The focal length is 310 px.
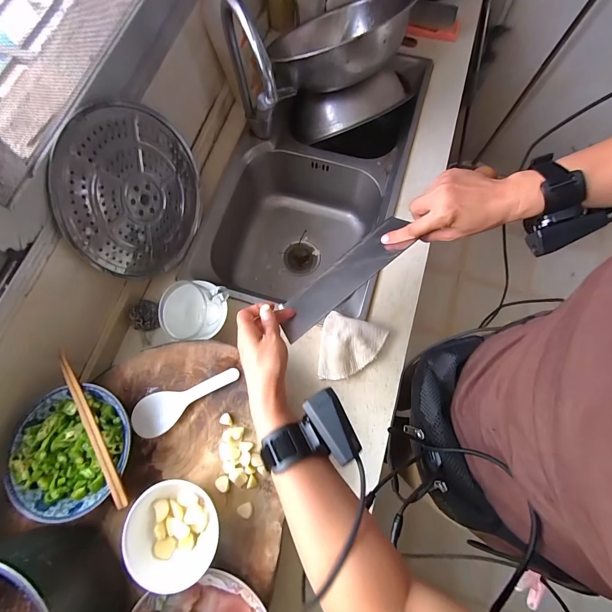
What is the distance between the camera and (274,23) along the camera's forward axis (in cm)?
85.3

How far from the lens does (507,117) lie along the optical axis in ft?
3.94

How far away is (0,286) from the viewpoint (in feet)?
1.30

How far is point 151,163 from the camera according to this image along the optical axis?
0.54 metres

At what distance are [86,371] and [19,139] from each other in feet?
1.41

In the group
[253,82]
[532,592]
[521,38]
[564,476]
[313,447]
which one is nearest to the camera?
[564,476]

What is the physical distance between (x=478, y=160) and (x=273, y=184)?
112.6 centimetres

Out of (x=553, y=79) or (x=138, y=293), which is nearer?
(x=138, y=293)

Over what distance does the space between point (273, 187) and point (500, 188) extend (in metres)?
0.63

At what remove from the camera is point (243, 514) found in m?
0.44

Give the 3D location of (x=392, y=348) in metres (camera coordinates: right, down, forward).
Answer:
(0.169, 0.083, 0.600)

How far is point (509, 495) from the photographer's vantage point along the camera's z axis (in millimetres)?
333

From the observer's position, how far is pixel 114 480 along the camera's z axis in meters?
0.41

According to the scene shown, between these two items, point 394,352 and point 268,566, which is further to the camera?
point 394,352

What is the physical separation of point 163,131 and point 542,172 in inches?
22.65

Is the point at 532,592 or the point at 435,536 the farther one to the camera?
the point at 435,536

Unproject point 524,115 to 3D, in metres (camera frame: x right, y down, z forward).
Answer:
(0.853, -0.742, 1.198)

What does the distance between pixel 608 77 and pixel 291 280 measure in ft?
4.16

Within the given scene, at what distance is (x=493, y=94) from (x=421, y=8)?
0.55 metres

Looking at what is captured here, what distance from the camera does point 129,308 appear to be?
60.6cm

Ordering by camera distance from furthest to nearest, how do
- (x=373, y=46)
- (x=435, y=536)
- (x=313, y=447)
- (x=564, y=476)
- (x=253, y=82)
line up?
(x=253, y=82) > (x=373, y=46) > (x=435, y=536) > (x=313, y=447) > (x=564, y=476)

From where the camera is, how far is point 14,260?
404mm

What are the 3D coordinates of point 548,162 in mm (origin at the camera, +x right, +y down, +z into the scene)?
(262, -155, 331)
